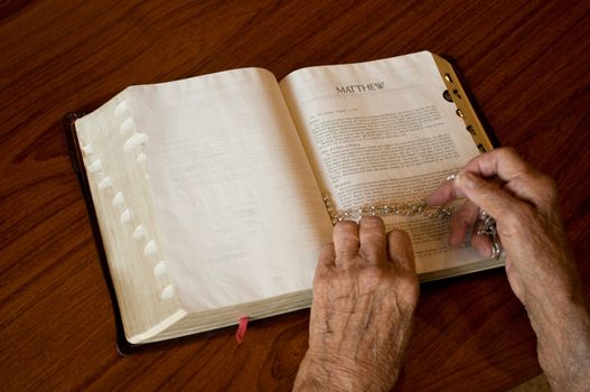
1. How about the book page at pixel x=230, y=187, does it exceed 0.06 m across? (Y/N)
Y
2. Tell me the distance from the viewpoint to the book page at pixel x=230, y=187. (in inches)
30
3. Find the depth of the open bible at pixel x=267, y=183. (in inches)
30
